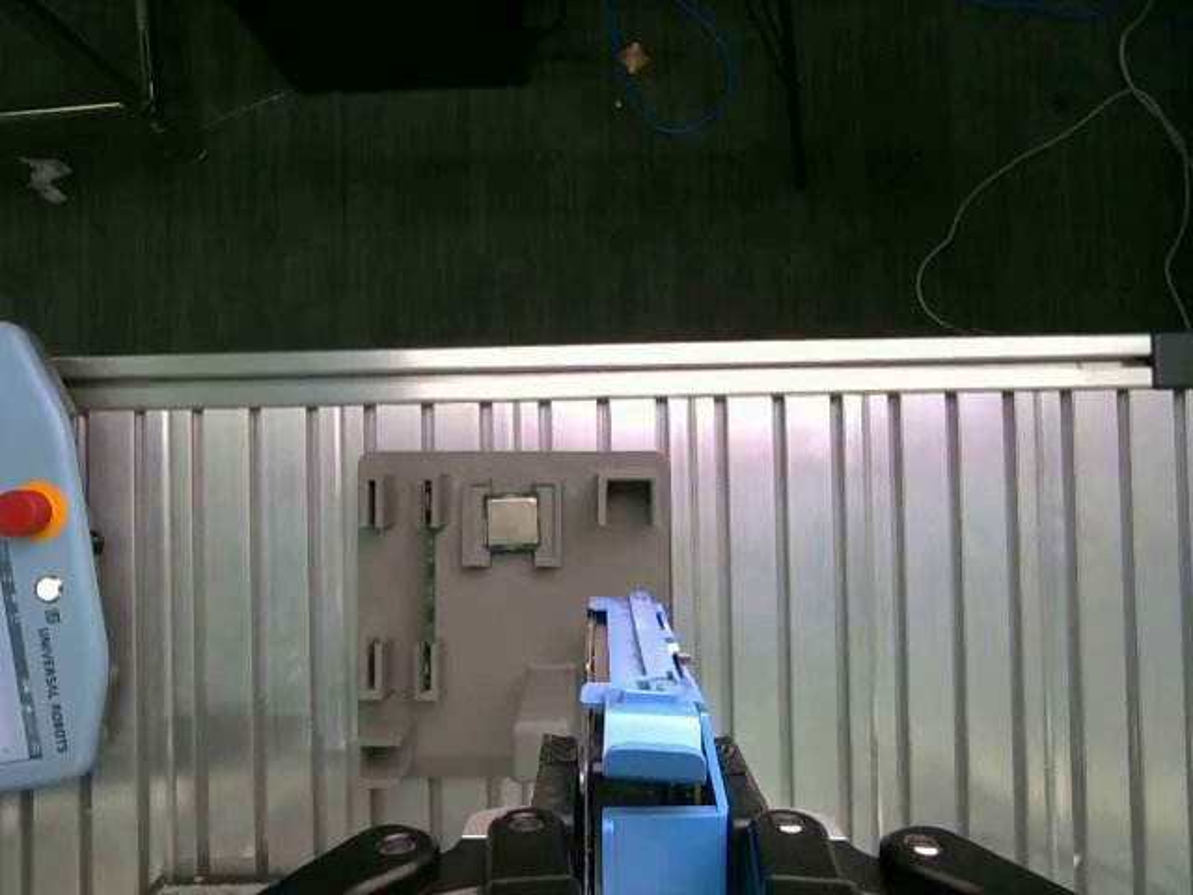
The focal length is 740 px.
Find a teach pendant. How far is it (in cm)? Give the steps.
Position in the image: (36, 644)
Edge pixels: (54, 370), (54, 784)
Size in the image = 784 - 370 = 414 px
Real size: about 26.2 cm
Depth = focal length * real size / size in the image = 740 * 26.2 / 414 = 46.8 cm
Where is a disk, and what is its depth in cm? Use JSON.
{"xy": [644, 702], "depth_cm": 13.5}
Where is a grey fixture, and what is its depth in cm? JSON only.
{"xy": [513, 560], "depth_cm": 48.8}
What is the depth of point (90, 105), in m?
1.162
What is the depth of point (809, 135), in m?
1.346
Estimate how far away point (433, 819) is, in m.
0.494
